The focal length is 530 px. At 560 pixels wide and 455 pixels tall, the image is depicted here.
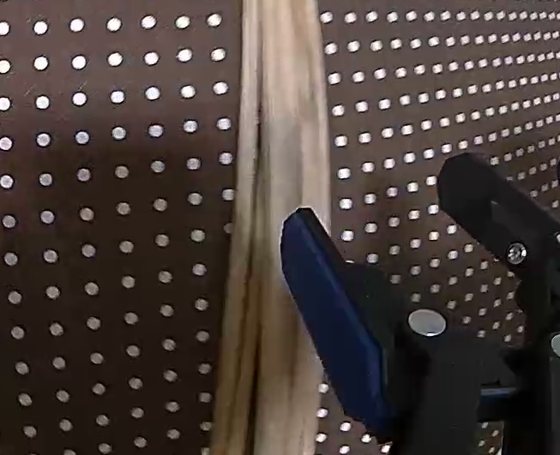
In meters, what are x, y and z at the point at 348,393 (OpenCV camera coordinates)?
(0.012, 0.028, 0.084)

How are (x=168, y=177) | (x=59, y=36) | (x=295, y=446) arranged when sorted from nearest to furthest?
(x=59, y=36) → (x=168, y=177) → (x=295, y=446)

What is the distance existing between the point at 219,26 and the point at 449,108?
115 mm

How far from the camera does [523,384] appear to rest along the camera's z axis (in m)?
0.080

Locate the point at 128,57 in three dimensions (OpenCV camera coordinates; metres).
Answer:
(-0.047, -0.053, 0.155)

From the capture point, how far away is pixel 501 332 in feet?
0.851

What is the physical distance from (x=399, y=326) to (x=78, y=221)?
0.106 m

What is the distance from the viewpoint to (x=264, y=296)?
182 mm

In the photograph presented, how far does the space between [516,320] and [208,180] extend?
19.3cm

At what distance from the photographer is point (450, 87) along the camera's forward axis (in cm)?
22.8

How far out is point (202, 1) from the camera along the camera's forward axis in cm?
16.6

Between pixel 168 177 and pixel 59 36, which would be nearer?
pixel 59 36

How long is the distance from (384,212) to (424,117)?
45mm

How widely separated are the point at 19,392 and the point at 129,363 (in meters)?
0.037

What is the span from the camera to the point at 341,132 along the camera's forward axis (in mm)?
198

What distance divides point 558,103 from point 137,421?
0.271 m

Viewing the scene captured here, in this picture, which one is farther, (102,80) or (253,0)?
(253,0)

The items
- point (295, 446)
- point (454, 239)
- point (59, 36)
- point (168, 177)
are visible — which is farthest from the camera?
point (454, 239)

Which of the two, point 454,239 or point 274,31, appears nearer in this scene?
point 274,31

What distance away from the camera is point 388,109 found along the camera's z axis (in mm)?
209

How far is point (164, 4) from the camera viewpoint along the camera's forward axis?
160 millimetres

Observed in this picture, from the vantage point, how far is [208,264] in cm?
17.5

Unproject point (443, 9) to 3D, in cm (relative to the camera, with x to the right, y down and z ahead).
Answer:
(8.1, -9.4, 22.6)
